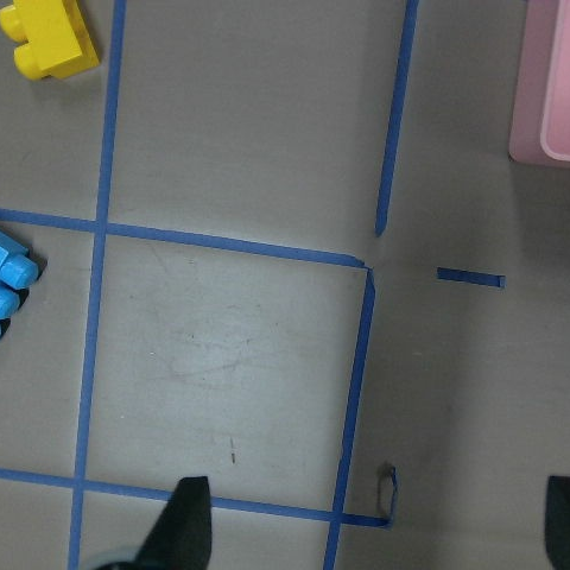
TCP to the yellow brick at (50, 39) along tool axis: 29.7 cm
the yellow brick at (50, 39) L-R distance from jaws: left 24.2 cm
